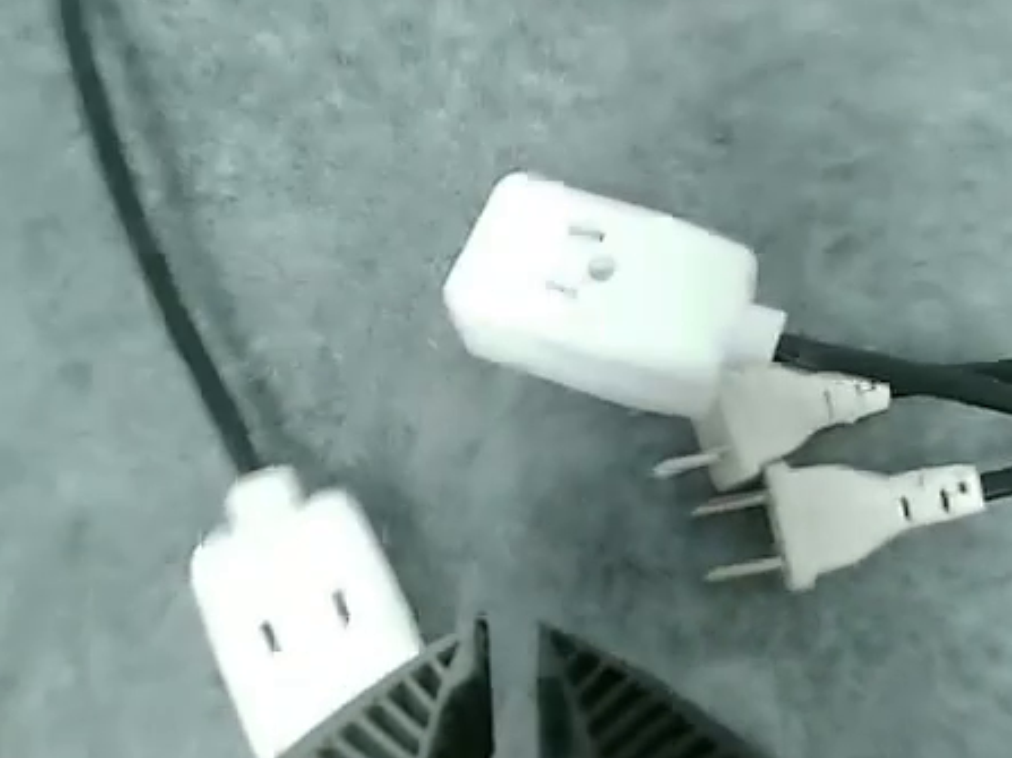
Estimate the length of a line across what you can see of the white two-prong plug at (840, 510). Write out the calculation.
True size ≈ 1.8 cm
Opposite edges: (840, 567), (841, 467)
Size in the image = √((841 - 840)² + (567 - 467)²) = 100 px
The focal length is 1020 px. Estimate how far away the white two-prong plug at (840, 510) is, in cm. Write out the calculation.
Depth = focal length · true size / size in the image = 1020 · 1.8 / 100 = 18.4 cm
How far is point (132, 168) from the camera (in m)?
0.189
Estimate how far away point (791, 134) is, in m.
0.210
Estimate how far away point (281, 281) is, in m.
0.190
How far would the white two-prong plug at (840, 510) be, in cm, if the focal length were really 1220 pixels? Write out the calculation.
Depth = focal length · true size / size in the image = 1220 · 1.8 / 100 = 22.0 cm
